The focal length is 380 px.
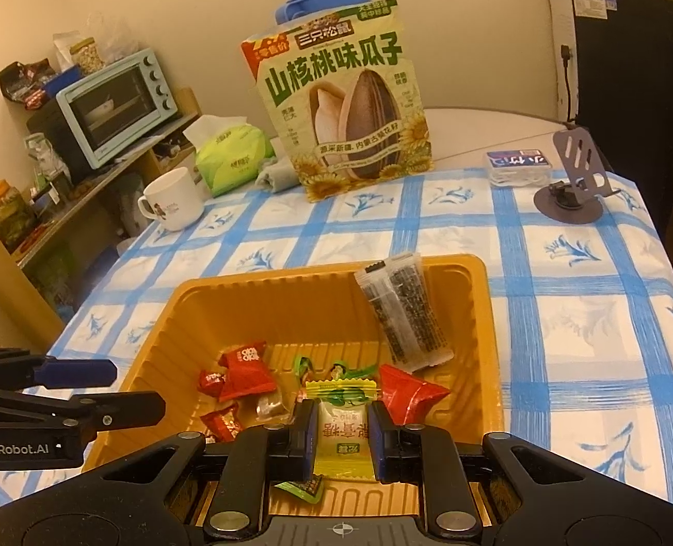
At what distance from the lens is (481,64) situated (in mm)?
954

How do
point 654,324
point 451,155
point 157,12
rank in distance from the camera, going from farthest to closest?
point 157,12
point 451,155
point 654,324

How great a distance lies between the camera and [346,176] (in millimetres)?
526

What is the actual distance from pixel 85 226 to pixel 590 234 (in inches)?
61.13

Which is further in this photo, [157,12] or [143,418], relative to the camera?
[157,12]

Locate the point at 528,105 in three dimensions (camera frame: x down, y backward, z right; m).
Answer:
(-0.521, -0.984, 0.569)

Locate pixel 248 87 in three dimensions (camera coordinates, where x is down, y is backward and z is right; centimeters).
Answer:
(-66.5, -123.5, -30.9)

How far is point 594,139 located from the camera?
2.291 ft

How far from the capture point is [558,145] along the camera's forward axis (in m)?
0.350

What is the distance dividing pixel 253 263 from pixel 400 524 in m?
0.432

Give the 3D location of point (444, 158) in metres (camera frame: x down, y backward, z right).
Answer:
(-0.178, -0.557, 0.163)

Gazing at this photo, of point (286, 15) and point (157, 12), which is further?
point (157, 12)

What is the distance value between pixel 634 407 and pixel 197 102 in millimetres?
1531

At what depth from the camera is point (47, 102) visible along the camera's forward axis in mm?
877

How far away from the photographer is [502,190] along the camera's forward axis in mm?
453

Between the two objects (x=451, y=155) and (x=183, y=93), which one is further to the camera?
(x=183, y=93)

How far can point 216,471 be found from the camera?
0.078m

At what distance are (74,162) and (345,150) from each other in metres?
1.003

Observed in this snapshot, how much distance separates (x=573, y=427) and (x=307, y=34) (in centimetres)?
47.5

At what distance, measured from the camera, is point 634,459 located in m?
0.179

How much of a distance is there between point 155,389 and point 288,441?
0.246 metres

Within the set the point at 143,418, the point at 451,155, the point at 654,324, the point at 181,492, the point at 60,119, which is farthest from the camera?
the point at 60,119

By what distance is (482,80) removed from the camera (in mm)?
989
